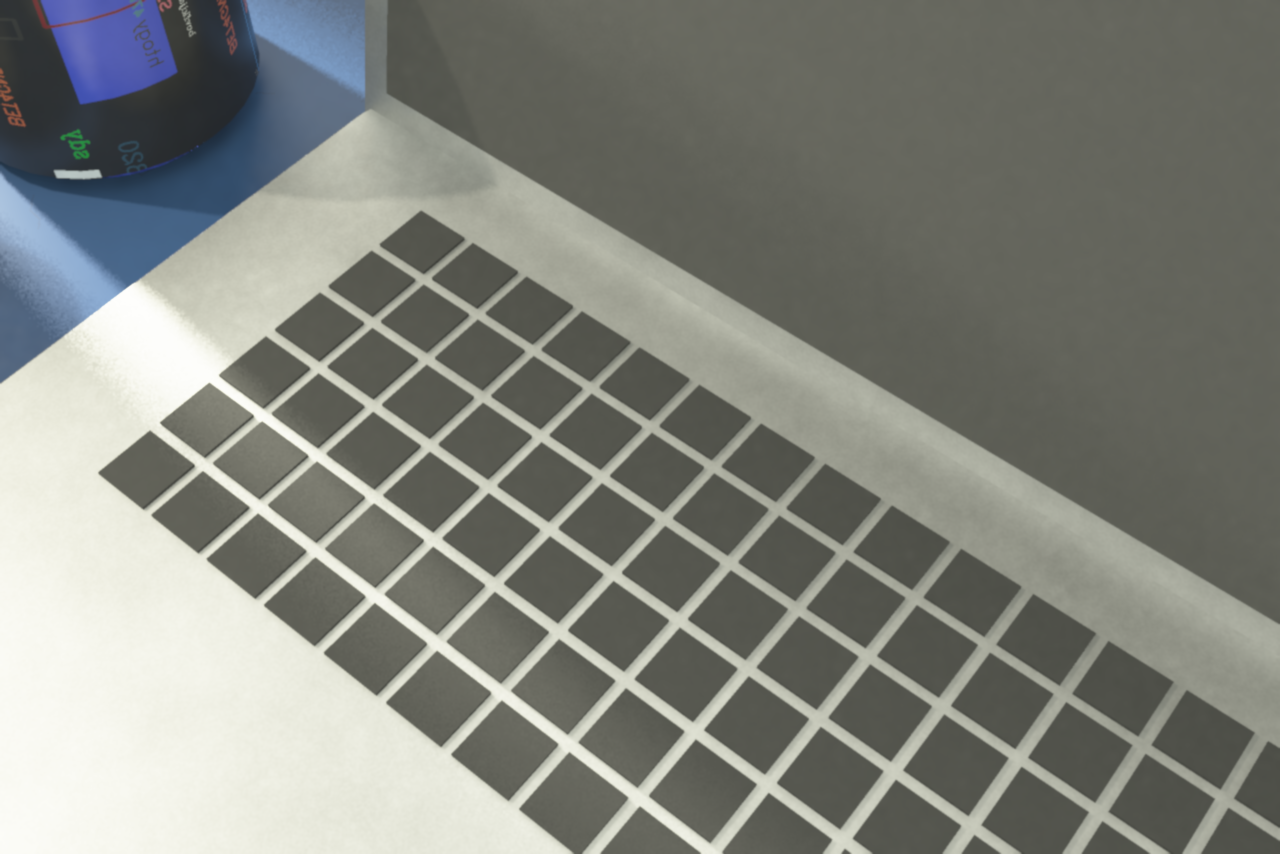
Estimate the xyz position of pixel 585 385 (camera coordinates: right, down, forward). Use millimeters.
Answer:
(-14, -10, 376)

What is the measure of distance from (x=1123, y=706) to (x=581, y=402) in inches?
5.68

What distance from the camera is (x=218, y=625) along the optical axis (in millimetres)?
336

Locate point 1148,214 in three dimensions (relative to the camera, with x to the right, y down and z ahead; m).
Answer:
(0.100, -0.042, 0.298)

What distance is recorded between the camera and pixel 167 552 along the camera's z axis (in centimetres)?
34.7

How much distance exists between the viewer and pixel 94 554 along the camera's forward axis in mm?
346

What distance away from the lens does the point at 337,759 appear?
0.317 metres

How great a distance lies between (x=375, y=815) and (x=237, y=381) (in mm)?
121

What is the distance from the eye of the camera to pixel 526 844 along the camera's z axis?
307 mm

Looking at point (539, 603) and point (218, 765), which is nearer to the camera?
point (218, 765)

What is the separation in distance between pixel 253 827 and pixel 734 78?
0.194 meters

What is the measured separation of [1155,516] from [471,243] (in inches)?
7.37

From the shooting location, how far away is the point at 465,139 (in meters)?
0.415

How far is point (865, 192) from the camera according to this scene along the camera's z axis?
13.32 inches

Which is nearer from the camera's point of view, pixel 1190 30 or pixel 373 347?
pixel 1190 30

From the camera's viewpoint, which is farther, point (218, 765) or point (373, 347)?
point (373, 347)

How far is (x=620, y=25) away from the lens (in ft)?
1.176

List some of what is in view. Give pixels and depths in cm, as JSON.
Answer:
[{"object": "laptop", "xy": [684, 453], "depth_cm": 36.4}]
